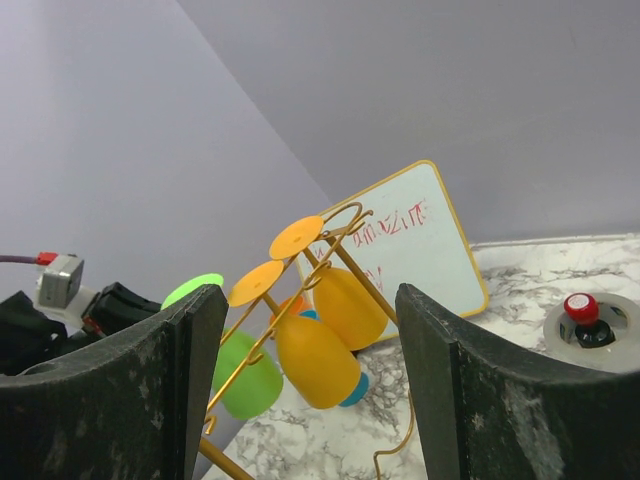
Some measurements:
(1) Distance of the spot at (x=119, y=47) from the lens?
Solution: 31.3 in.
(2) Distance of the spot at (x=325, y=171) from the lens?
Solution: 38.9 in.
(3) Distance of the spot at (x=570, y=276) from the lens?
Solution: 24.2 in.
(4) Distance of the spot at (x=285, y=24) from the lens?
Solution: 29.1 in.
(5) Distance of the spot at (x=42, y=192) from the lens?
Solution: 27.7 in.
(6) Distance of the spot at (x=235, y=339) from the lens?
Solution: 15.2 in.
